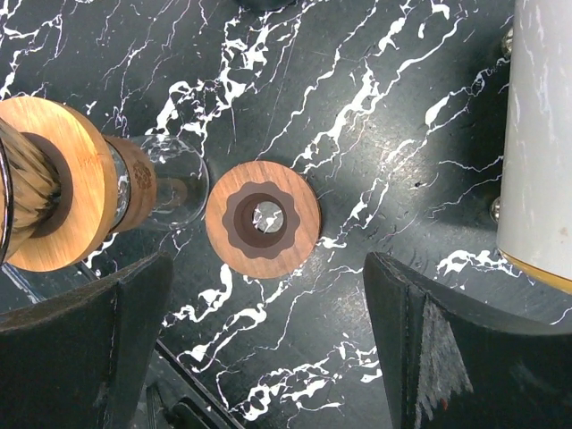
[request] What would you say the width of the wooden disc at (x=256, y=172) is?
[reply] It's about 9.9 cm across.
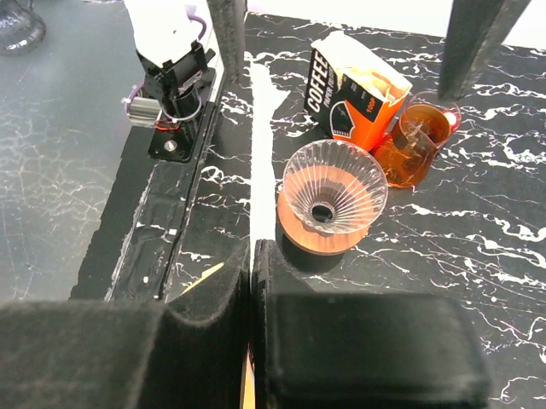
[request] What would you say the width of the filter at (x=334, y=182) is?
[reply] It's about 10.1 cm across.
